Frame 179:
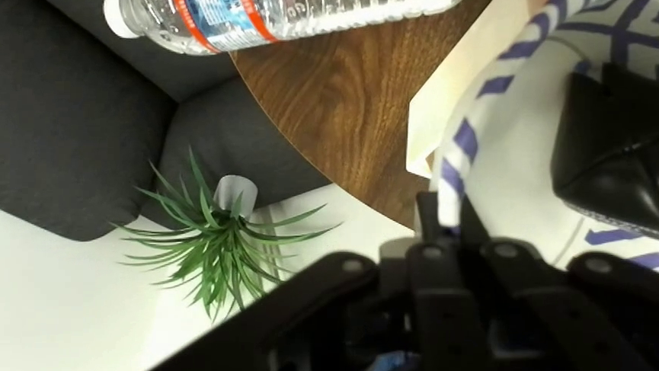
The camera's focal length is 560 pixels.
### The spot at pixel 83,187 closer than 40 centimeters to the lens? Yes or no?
No

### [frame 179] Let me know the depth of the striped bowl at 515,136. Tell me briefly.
18.9 centimeters, roughly.

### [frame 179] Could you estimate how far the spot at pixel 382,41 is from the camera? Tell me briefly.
Somewhere near 36.6 centimeters.

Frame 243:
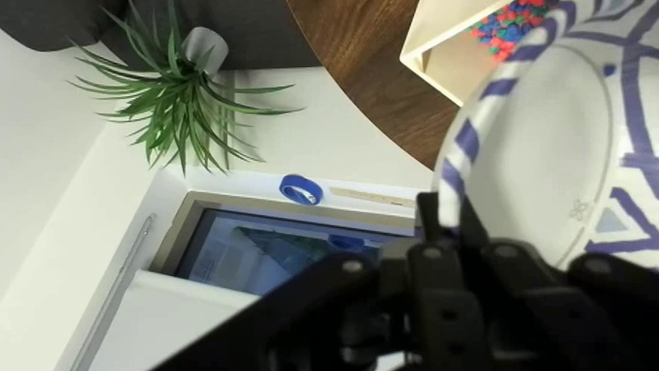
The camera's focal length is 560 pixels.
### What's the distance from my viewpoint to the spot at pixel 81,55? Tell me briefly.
About 123.1 centimeters from the camera.

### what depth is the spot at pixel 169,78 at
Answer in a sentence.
It's 106.9 centimeters away.

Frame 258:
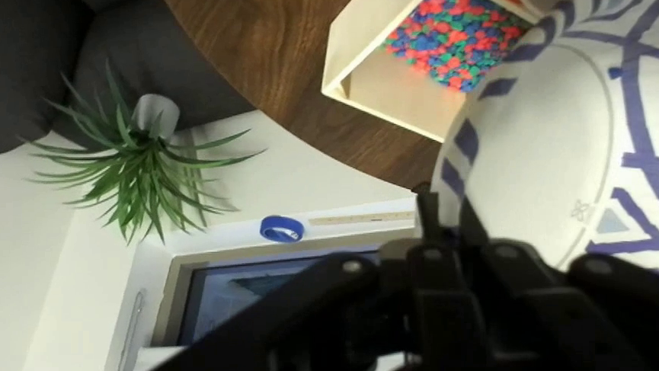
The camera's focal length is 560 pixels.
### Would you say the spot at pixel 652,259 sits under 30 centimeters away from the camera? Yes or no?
Yes

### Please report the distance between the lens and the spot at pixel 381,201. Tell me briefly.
Close to 100.0 centimeters.

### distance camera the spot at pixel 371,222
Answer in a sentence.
I'd estimate 106.0 centimeters.

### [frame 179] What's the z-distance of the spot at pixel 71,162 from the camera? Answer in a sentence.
It's about 107.2 centimeters away.

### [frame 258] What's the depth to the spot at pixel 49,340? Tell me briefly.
Around 121.9 centimeters.

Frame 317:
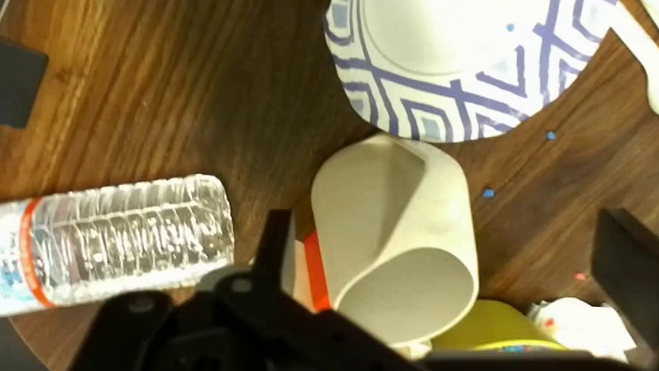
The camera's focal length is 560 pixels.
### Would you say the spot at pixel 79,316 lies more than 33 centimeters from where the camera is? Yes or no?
Yes

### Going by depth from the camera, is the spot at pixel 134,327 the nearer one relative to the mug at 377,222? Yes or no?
Yes

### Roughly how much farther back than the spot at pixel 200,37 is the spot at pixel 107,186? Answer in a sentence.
The gap is 5.7 centimeters.

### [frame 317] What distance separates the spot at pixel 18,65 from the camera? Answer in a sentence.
That's 28.8 centimeters.

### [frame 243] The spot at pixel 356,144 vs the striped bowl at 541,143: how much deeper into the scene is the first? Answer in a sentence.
I'd say 85.9 centimeters.

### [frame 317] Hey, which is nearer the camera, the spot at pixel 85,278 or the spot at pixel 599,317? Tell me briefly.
The spot at pixel 85,278, it seems.

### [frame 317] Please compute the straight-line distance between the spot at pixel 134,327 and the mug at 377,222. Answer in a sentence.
It comes to 19.1 centimeters.

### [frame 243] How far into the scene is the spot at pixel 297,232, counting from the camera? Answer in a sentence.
The spot at pixel 297,232 sits about 122.7 centimeters away.

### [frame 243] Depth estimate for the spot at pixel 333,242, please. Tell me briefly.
118.8 centimeters.

